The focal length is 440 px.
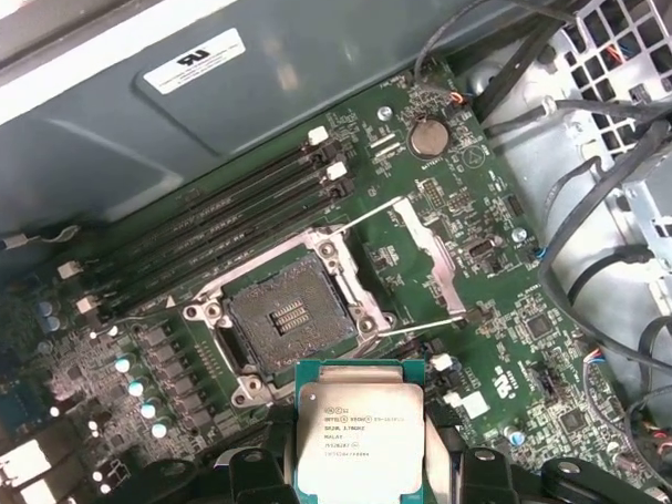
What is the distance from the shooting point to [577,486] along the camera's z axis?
0.096 meters

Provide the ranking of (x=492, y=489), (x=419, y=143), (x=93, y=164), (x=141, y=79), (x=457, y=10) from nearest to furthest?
(x=492, y=489) < (x=141, y=79) < (x=93, y=164) < (x=457, y=10) < (x=419, y=143)

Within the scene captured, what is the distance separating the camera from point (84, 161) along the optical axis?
0.160 meters

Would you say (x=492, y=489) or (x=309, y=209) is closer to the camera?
(x=492, y=489)

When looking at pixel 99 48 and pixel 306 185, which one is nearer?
pixel 99 48

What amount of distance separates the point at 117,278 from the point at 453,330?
0.191m

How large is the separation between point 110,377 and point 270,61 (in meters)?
0.195

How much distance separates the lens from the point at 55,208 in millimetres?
191

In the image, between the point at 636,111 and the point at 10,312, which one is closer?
the point at 636,111

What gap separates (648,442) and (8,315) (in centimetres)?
37.1

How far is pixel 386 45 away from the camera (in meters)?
0.203

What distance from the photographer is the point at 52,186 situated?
0.552ft

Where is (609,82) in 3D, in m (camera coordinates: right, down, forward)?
(0.143, -0.089, 0.228)

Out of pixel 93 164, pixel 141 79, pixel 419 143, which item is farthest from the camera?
pixel 419 143

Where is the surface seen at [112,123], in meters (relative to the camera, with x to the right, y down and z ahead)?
(-0.073, -0.042, 0.143)

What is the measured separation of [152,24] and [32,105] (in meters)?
0.032

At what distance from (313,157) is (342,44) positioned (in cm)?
6.5

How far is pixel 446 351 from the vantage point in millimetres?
248

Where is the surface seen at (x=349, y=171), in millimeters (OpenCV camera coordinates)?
(7, -45, 242)

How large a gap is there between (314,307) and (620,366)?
19.0 centimetres

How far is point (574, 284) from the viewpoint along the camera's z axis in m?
0.255

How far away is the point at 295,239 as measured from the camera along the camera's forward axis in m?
0.244

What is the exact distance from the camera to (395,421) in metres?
0.143
